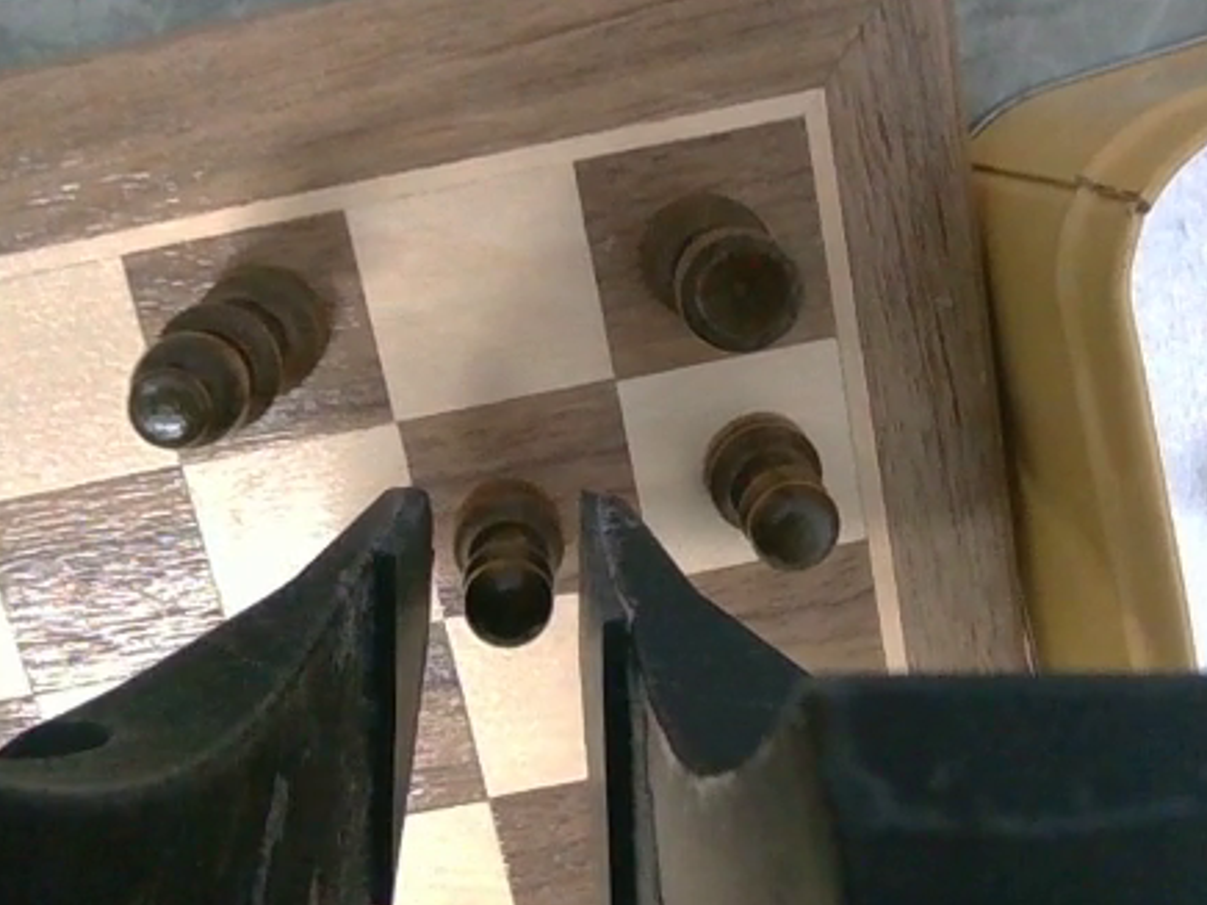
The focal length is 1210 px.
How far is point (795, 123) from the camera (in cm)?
15.7
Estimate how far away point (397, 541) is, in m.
0.13
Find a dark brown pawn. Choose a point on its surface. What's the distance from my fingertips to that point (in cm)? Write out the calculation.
Where the fingertips would meet: pixel (503, 524), depth: about 14.9 cm
Dark brown pawn: pixel (239, 350), depth: about 13.3 cm
Forward = object depth - fingertip depth = 13.3 - 14.9 = -1.6 cm
Right of the fingertips: about -2.9 cm
Down from the fingertips: about -2.1 cm
Straight-line distance = sqrt(forward^2 + right^2 + down^2) = sqrt((-1.6)^2 + (-2.9)^2 + (-2.1)^2) = 3.9 cm
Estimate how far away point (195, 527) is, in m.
0.17
